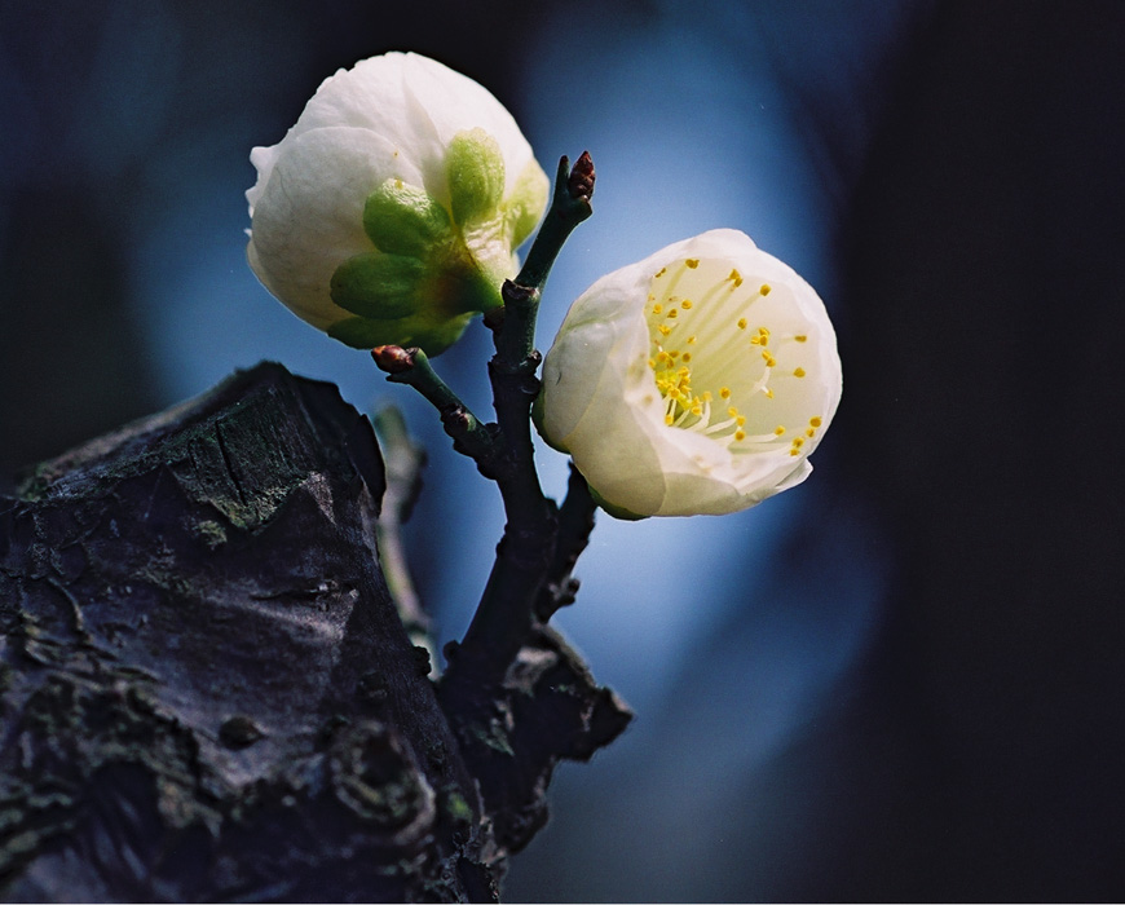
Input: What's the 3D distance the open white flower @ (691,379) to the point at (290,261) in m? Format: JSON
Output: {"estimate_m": 0.030}
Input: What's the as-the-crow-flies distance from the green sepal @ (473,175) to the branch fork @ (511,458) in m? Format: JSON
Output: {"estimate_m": 0.019}
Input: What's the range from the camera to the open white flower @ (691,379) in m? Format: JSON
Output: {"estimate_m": 0.112}
